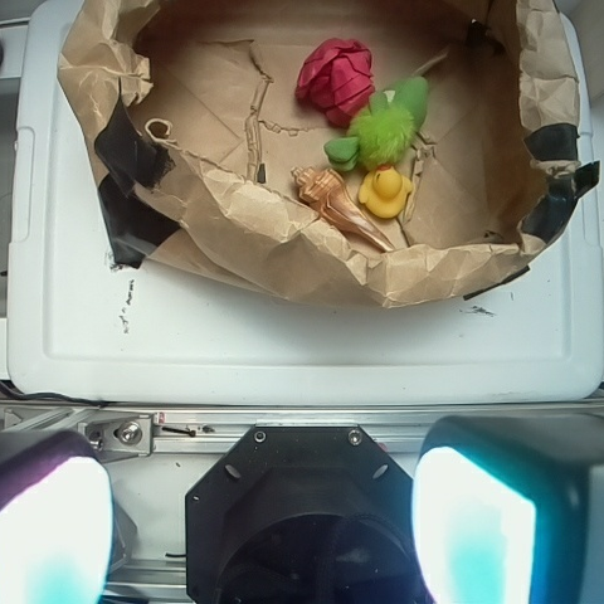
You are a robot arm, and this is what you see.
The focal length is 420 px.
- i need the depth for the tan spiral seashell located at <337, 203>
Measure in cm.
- About 27.0 cm.
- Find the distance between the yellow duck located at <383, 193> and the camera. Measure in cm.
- Approximately 26.8 cm.
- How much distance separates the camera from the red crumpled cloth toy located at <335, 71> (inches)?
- 9.9 in or so.
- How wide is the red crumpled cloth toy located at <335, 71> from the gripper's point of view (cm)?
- About 4.8 cm across.
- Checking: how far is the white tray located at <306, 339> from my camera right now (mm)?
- The camera is 282 mm from the white tray located at <306, 339>.
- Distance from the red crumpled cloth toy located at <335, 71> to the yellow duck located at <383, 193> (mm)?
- They're about 81 mm apart.
